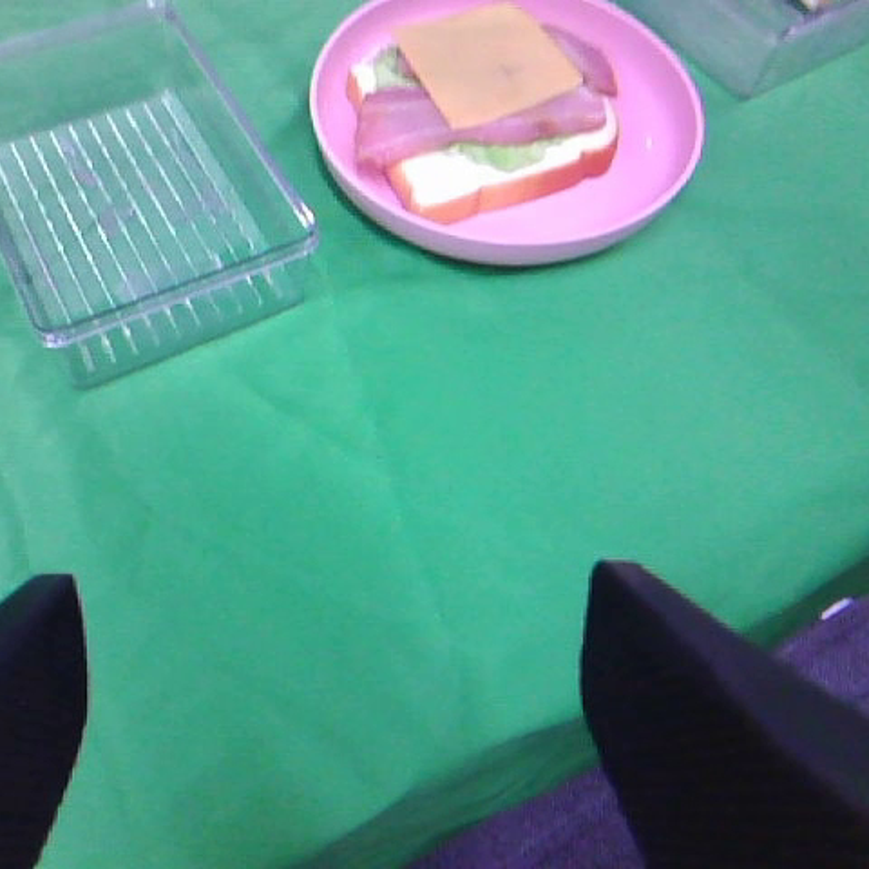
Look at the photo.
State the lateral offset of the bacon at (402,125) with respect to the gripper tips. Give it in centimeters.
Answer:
It's 4.4 centimeters right.
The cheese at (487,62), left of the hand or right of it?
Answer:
For the cheese at (487,62), it's right.
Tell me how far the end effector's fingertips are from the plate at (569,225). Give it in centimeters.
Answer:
39.4 centimeters, roughly.
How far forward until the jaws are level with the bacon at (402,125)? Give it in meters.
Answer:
Roughly 0.391 meters ahead of the tips.
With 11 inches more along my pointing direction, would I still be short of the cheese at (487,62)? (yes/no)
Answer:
Yes
